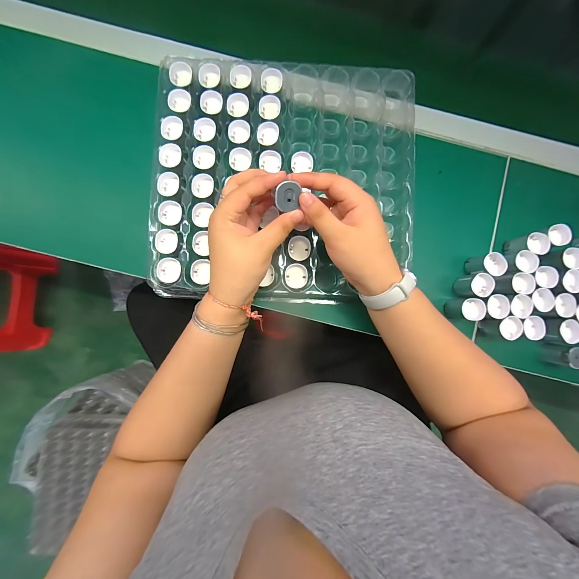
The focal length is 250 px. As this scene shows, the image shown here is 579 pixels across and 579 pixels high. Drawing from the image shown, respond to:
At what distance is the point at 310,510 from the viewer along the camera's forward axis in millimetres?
166

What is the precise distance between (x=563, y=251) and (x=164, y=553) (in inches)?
20.49

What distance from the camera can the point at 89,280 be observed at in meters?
1.057

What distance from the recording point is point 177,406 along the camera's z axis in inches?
10.57

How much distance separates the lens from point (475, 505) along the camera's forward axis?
0.507 ft

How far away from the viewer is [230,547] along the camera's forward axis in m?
0.162

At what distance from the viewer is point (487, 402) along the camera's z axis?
26.1 centimetres

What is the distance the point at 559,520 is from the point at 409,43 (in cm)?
139.4

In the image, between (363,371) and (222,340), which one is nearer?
(222,340)

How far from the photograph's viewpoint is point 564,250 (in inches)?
13.14

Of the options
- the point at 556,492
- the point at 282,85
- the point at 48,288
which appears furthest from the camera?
the point at 48,288

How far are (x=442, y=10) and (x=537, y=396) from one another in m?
1.823

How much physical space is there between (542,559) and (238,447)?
0.648 ft

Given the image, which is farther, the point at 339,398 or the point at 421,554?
the point at 339,398

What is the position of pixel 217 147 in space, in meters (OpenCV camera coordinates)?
(-0.091, -0.178, 0.318)

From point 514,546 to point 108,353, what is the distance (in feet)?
3.903

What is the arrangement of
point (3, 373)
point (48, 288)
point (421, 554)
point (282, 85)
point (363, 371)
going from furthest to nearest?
point (3, 373) → point (48, 288) → point (363, 371) → point (282, 85) → point (421, 554)

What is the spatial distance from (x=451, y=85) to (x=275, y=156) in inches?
45.70

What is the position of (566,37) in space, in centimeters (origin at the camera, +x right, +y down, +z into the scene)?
(91.5, -83.0, 83.9)

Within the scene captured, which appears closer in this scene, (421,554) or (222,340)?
(421,554)

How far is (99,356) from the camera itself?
978 mm

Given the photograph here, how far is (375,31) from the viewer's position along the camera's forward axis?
1001mm

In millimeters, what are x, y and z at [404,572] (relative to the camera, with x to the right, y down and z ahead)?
(60, 148, 133)
